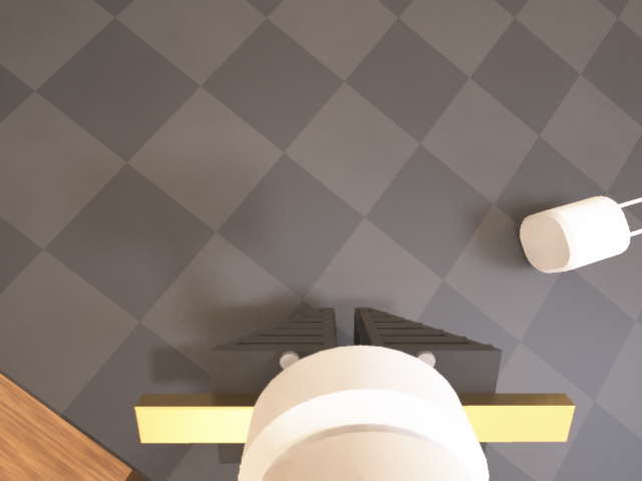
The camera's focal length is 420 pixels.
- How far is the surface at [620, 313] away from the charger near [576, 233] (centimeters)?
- approx 6.4 cm
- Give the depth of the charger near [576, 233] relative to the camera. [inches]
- The charger near [576, 233] sits about 6.5 in away.
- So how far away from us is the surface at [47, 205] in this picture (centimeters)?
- Around 15.8 cm.
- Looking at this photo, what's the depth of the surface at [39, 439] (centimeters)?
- Estimated at 78.1 cm.
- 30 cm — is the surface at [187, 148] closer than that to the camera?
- yes
